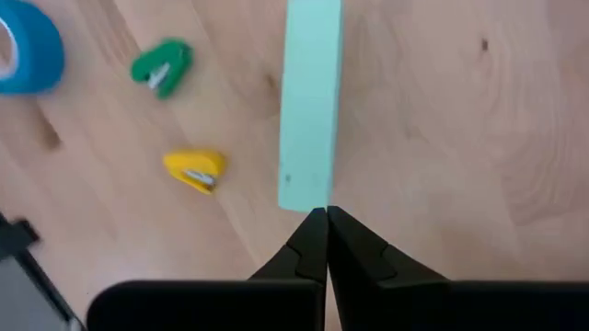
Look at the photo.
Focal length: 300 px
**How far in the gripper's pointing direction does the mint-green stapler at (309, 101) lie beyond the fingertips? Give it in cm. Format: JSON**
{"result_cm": 5.8}

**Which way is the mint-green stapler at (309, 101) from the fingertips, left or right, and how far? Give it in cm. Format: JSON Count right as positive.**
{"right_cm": -0.4}

